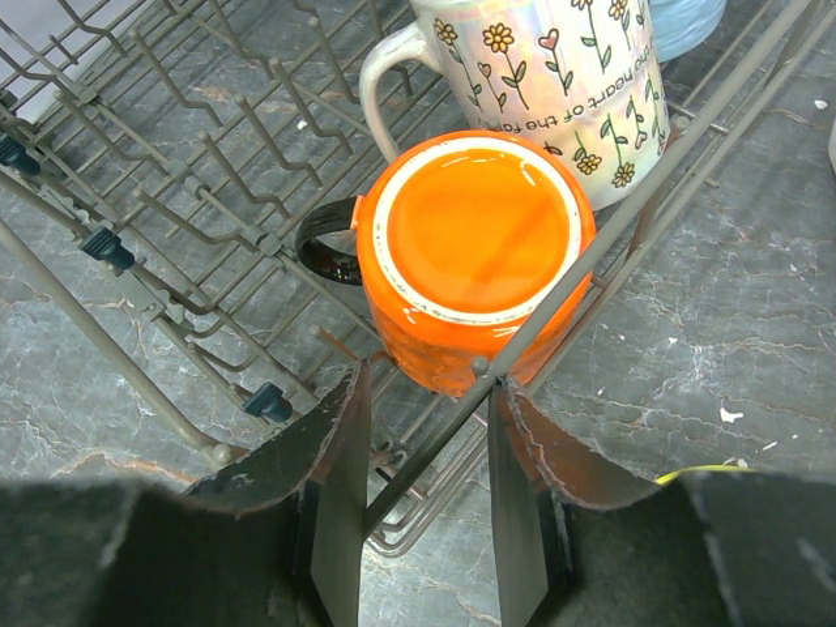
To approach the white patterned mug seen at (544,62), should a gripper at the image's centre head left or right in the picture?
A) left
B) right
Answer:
B
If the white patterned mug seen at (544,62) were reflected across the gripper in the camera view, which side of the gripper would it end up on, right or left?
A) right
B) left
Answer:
B
